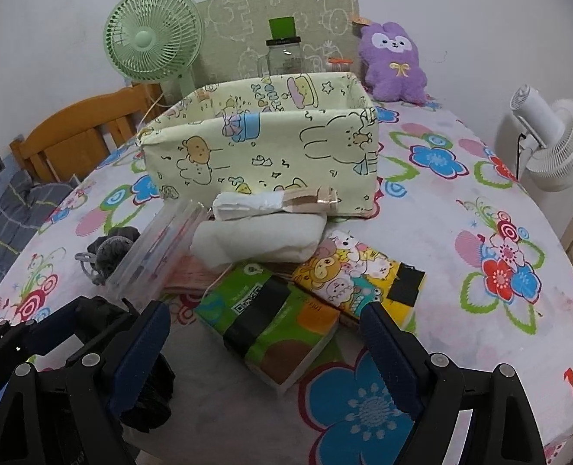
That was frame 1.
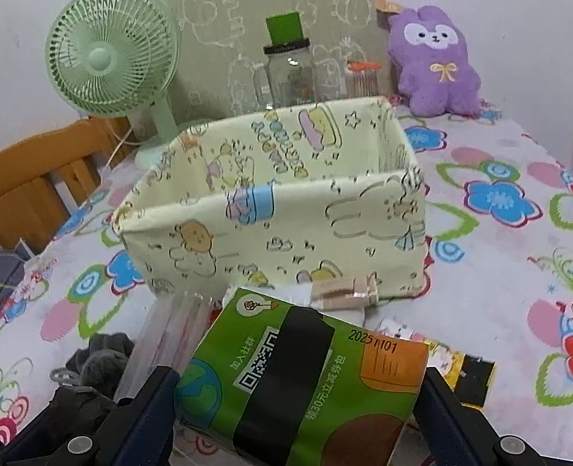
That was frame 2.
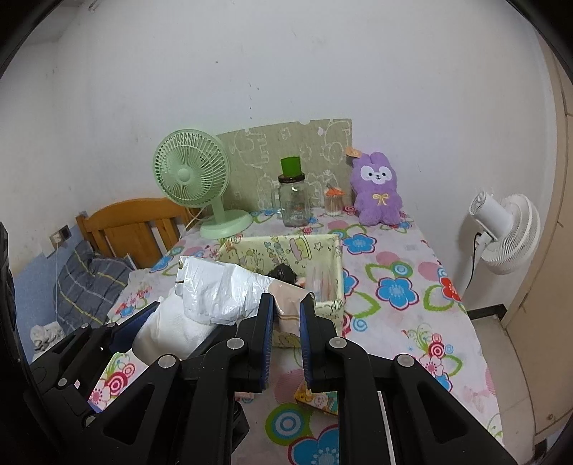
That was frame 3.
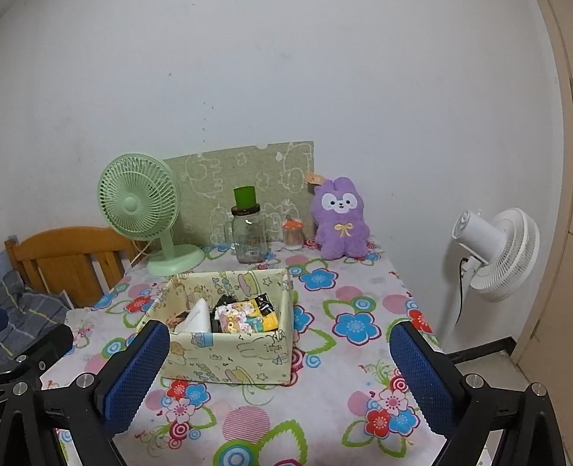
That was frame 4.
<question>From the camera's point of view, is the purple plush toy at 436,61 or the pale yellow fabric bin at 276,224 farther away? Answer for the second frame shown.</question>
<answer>the purple plush toy</answer>
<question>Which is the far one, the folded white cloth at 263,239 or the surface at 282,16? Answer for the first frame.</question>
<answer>the surface at 282,16</answer>
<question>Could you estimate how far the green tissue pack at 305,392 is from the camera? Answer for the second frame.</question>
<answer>roughly 9.7 cm</answer>
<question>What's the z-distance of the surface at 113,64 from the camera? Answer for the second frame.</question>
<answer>roughly 42.4 cm</answer>
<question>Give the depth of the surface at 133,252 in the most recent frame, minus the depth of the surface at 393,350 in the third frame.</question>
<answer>53.1 cm</answer>
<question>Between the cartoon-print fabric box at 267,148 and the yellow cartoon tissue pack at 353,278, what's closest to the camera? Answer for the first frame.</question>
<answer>the yellow cartoon tissue pack</answer>
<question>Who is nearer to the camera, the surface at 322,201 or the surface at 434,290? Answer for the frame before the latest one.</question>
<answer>the surface at 434,290</answer>
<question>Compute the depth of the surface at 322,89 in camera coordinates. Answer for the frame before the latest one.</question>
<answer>roughly 52.3 cm</answer>
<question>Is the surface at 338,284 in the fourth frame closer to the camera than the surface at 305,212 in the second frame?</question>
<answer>no</answer>
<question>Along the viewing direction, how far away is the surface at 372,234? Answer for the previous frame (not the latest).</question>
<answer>roughly 52.3 cm</answer>
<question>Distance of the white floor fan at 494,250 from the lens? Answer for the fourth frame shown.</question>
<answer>roughly 58.1 cm</answer>
